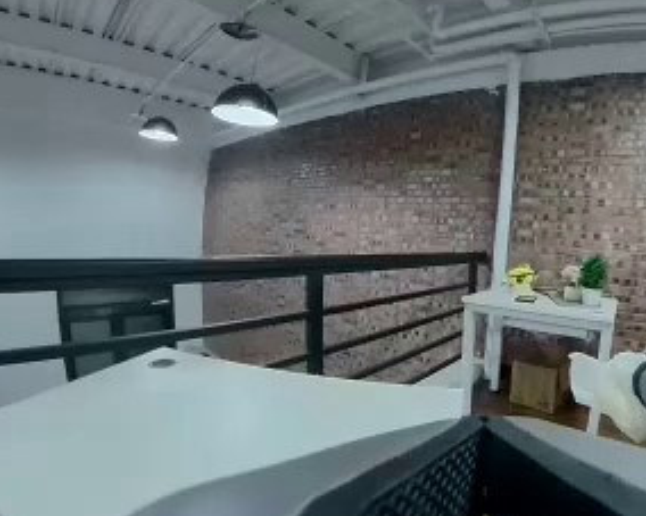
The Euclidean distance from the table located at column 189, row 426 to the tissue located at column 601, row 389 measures sixty-seven centimetres.
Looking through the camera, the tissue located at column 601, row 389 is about eleven centimetres away.
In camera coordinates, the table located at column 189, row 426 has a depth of sixty-two centimetres.
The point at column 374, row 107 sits three hundred fifty-seven centimetres from the camera.
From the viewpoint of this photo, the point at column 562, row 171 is two hundred five centimetres away.
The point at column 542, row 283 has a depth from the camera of two hundred nineteen centimetres.
